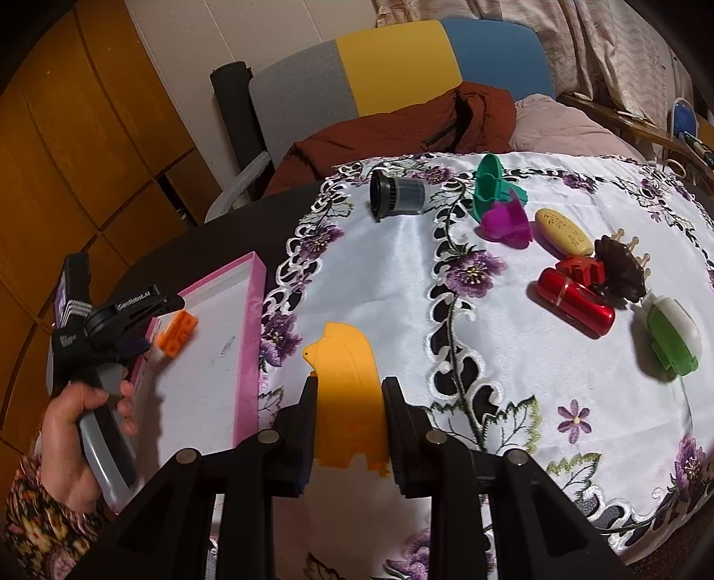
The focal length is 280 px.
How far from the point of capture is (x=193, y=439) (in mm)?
202

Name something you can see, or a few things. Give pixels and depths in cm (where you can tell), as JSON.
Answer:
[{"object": "small red block", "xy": [580, 270], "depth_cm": 15.7}, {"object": "green-and-white case", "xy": [674, 339]}, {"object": "grey cap", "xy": [397, 196], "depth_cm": 29.2}, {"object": "cream case", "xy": [564, 232], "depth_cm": 19.3}, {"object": "floral cloth", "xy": [401, 285], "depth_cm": 24.4}, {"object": "red tube", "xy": [575, 303], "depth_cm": 15.3}]

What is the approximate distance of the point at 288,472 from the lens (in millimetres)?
66

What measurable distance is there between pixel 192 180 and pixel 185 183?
63 millimetres

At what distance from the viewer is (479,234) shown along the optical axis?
9.79 inches

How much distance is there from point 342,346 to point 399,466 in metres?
0.060

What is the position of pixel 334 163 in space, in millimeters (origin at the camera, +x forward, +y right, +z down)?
(626, -41, -380)

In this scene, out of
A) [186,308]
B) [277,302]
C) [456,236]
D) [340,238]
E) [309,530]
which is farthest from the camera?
[186,308]

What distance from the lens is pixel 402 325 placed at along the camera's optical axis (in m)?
0.217

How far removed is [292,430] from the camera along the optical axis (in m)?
0.080

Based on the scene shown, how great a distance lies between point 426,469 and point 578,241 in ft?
0.817

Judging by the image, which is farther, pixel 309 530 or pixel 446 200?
pixel 446 200

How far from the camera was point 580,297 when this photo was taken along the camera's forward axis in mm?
150

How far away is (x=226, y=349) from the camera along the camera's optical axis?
0.860 ft

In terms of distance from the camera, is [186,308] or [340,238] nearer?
[340,238]

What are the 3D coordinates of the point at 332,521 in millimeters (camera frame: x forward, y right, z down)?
(135, -11, 131)

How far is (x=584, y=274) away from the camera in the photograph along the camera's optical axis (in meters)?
0.155

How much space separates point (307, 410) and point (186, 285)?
40.8cm
